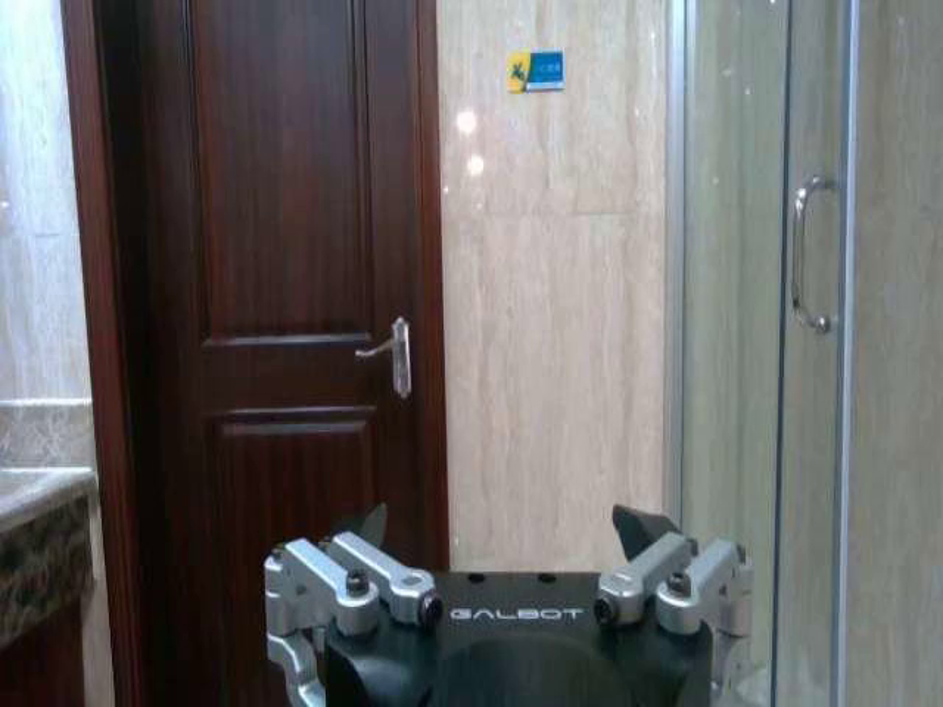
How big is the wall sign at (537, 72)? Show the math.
Physical size ≈ 12.6 cm
Edge pixels: (507, 72), (563, 72)
Apparent size = 563 - 507 = 56 px
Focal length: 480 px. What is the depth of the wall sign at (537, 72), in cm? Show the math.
Depth = focal length * physical size / apparent size = 480 * 12.6 / 56 = 108.0 cm
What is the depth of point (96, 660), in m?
1.13
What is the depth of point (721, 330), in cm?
91.2
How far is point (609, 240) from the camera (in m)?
1.09
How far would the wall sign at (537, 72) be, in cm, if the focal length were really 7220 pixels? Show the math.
Depth = focal length * physical size / apparent size = 7220 * 12.6 / 56 = 1624.5 cm
